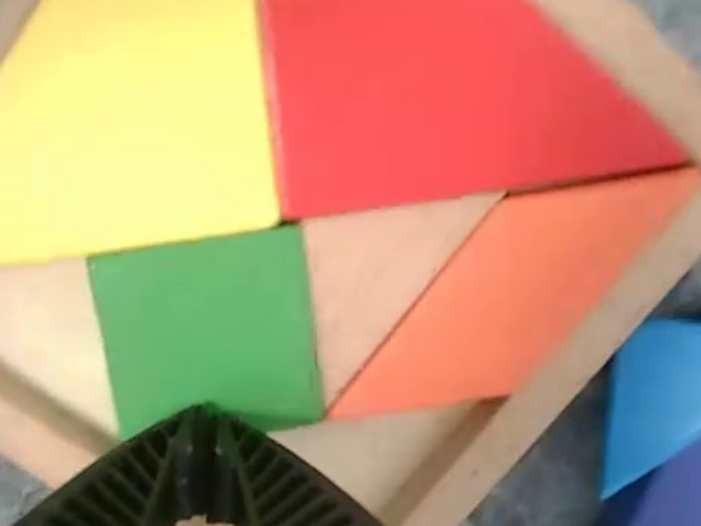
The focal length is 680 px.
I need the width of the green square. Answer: 3.6 centimeters.
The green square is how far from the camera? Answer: 11.5 centimeters.
